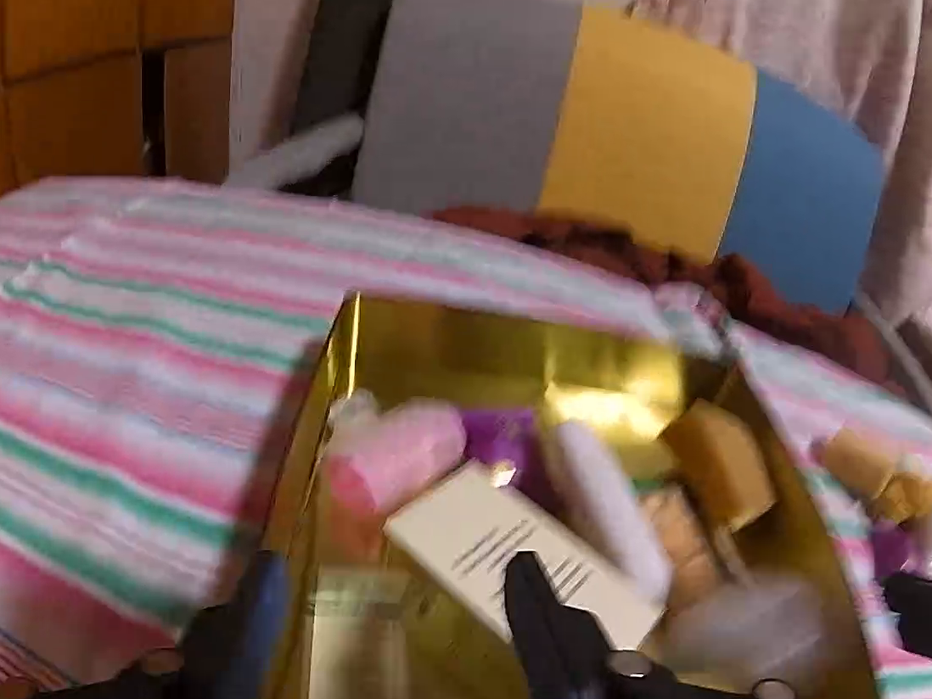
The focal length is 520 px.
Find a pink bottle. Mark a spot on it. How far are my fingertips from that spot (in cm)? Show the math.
Where the fingertips would meet: pixel (393, 558), depth ≈ 13.1 cm
Pink bottle: pixel (389, 459), depth ≈ 23.6 cm
Ahead = object depth - fingertip depth = 23.6 - 13.1 = 10.5 cm
Right of the fingertips ≈ -0.2 cm
Down from the fingertips ≈ -1.8 cm
Straight-line distance = √(ahead² + right² + down²) = √(10.5² + (-0.2)² + (-1.8)²) = 10.7 cm
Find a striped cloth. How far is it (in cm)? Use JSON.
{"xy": [45, 421], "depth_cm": 26.8}
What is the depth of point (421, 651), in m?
0.200
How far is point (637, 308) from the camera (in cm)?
45.7
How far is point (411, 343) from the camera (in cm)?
32.7
